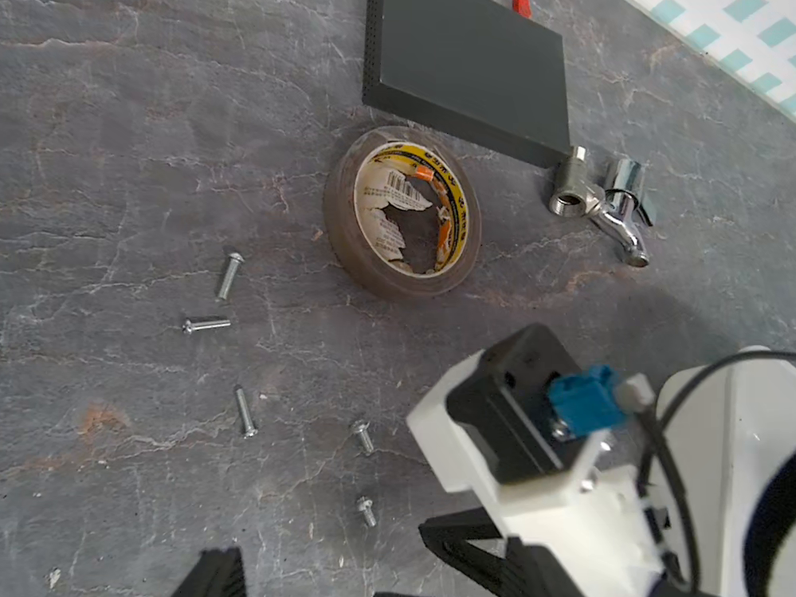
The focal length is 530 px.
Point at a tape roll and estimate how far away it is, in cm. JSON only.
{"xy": [398, 172], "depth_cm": 33.4}
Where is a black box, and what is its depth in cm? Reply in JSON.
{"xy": [463, 66], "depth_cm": 35.8}
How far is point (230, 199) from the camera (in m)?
0.29
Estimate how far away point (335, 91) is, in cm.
33.6
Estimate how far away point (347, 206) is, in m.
0.30
